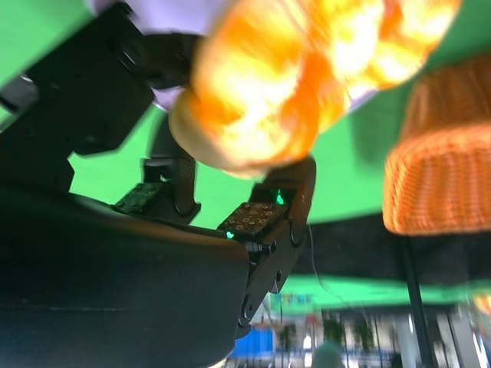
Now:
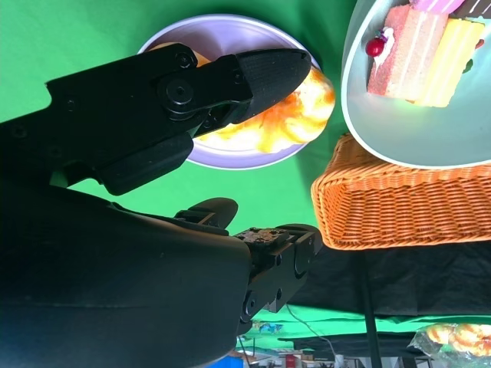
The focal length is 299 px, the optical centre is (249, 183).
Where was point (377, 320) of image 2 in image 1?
[421, 288]
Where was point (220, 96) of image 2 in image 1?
moved
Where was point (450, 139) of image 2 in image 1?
out of view
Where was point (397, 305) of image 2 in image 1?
[444, 275]
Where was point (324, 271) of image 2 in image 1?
[358, 240]
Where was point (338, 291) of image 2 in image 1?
[375, 261]
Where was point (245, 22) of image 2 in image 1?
out of view
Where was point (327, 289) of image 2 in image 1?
[362, 259]
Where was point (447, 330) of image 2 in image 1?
out of view
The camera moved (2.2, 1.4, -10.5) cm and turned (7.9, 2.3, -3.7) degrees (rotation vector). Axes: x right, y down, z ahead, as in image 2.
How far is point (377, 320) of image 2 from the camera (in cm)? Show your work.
Match in image 1: (421, 288)
Lens distortion: small
With the camera's turn undone = (421, 288) rotated by (-7.9, -2.3, 3.7) degrees = (407, 345)
Shift in x = 407 − 377 = 30 px
Pixels from centre = 407 − 249 = 158 px
Depth = (focal length × move right − pixels from centre × move ahead) ÷ shift = (299 × 2.2 − 158 × (-10.5)) ÷ 30 = (657.8 − (-1659)) ÷ 30 = 2316.8 ÷ 30 = 77.2 cm
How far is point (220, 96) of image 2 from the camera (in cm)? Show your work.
Match in image 1: it moved, so can't triangulate
Depth by eye ≈ 8.3 cm
